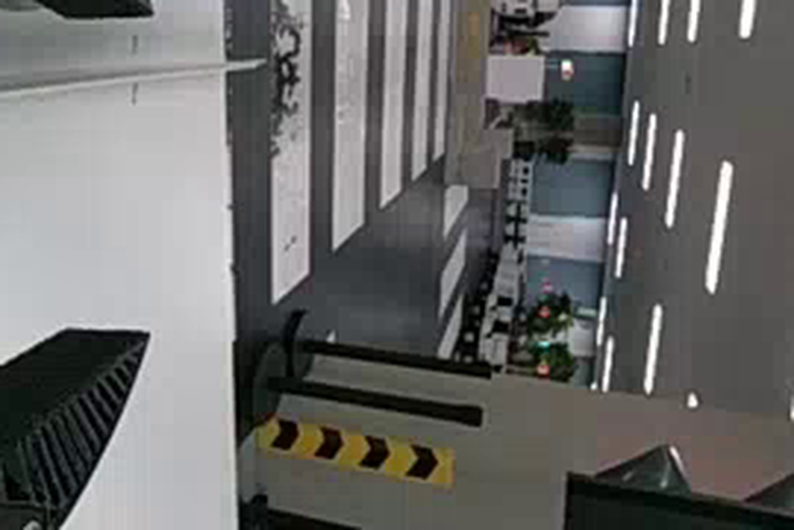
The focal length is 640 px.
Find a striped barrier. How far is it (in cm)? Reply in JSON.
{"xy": [363, 451], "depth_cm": 249.3}
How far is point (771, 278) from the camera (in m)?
4.528
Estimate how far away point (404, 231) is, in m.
4.993
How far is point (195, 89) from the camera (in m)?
0.565
